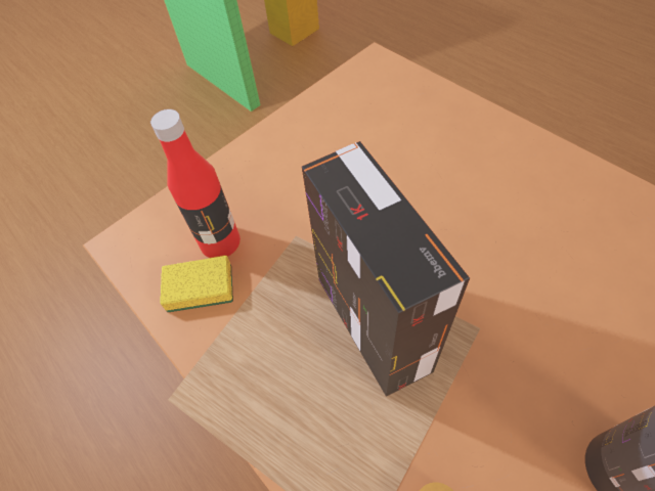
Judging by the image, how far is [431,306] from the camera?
0.38 m

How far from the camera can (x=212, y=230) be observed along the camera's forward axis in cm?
60.5

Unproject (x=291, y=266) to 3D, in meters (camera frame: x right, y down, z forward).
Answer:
(-0.050, 0.029, 0.647)

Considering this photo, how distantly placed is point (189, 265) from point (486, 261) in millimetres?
389

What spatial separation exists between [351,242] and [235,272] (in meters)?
0.29

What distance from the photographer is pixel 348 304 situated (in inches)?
20.39

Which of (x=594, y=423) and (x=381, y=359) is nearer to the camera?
(x=381, y=359)

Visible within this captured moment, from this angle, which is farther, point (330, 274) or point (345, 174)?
point (330, 274)

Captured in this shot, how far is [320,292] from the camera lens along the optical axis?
2.044 feet

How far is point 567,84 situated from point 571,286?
1.40 m

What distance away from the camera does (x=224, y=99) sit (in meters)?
1.84

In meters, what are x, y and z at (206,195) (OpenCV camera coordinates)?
(-0.143, -0.059, 0.554)

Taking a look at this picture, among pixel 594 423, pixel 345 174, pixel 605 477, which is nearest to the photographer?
pixel 345 174

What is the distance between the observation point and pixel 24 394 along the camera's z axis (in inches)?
48.64

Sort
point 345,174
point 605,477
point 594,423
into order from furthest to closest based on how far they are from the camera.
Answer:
1. point 594,423
2. point 605,477
3. point 345,174

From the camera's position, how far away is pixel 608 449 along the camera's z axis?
0.46 metres

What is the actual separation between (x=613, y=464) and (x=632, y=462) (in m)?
0.03

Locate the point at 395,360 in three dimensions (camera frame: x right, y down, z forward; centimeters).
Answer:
(6.3, 10.7, 45.1)

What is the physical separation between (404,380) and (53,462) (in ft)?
3.47

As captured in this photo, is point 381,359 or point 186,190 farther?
point 186,190

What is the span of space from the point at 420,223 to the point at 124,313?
1.18 meters

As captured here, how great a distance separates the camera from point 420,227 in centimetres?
39.9

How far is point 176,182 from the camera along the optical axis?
0.54 metres
